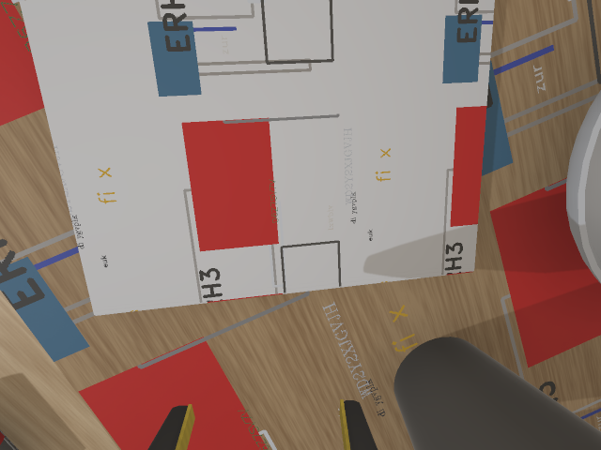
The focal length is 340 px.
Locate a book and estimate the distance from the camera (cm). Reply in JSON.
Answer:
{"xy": [264, 142], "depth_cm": 13.9}

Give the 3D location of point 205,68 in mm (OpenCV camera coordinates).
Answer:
(-36, -59, 130)

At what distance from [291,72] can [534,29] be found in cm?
11.2

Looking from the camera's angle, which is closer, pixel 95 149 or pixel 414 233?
pixel 95 149

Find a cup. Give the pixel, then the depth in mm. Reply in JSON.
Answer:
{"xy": [480, 404], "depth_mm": 135}

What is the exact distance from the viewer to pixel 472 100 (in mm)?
147

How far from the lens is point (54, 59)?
122mm

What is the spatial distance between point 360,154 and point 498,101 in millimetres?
72

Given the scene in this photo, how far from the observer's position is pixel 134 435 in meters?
0.175

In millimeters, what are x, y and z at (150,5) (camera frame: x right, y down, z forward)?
(-53, -79, 122)

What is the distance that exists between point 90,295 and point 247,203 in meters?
0.077

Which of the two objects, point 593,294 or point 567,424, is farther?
point 593,294

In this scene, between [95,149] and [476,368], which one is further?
[476,368]

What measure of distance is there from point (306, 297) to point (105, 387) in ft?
0.351

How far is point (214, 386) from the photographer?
0.573 ft

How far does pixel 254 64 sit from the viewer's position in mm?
132

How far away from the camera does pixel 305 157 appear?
0.469 feet

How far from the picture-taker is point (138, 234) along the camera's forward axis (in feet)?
0.465

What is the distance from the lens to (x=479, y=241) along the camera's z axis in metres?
0.175
